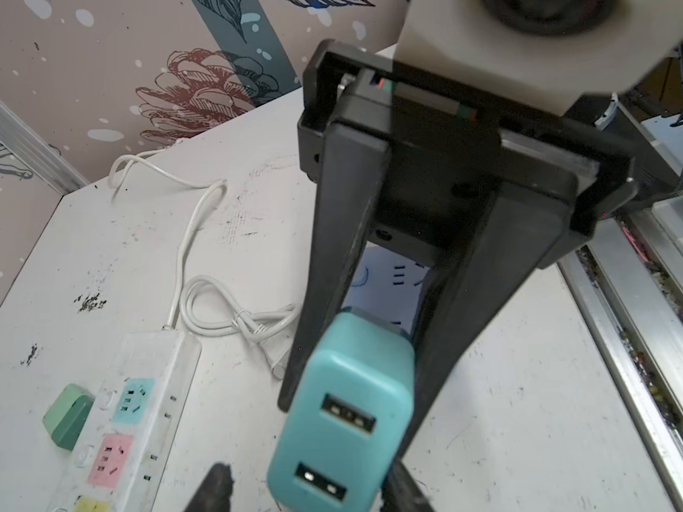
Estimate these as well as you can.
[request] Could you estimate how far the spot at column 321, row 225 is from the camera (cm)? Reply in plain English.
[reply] From where the picture was taken, the spot at column 321, row 225 is about 10.9 centimetres away.
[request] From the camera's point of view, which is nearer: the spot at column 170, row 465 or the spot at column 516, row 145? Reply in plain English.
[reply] Of the spot at column 170, row 465 and the spot at column 516, row 145, the camera is closer to the spot at column 516, row 145.
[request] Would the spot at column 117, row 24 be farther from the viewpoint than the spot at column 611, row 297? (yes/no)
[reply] Yes
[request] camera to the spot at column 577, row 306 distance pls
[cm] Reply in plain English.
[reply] The spot at column 577, row 306 lies at roughly 25.9 centimetres from the camera.
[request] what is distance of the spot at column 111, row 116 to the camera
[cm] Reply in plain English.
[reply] The distance from the camera to the spot at column 111, row 116 comes out to 63.5 centimetres.
